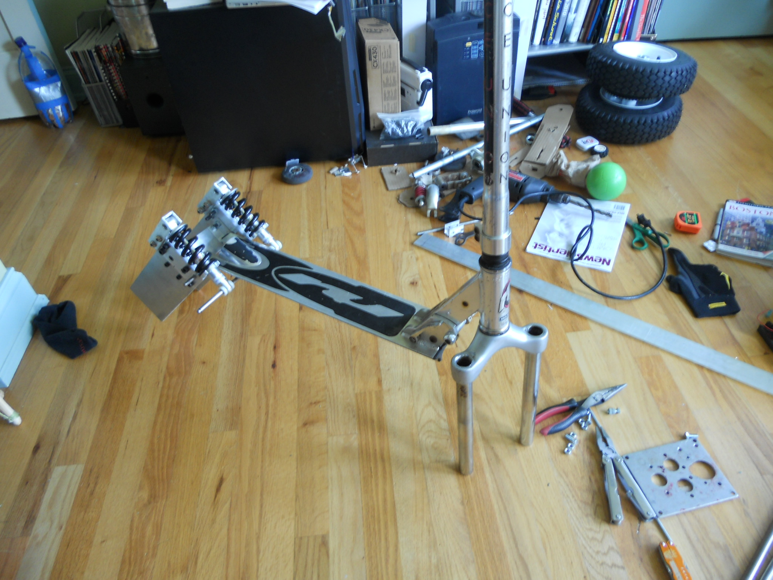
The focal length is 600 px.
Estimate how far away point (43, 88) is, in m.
1.990
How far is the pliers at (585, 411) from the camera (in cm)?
111.7
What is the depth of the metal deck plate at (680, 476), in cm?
103.4
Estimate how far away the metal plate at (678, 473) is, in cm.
103.4
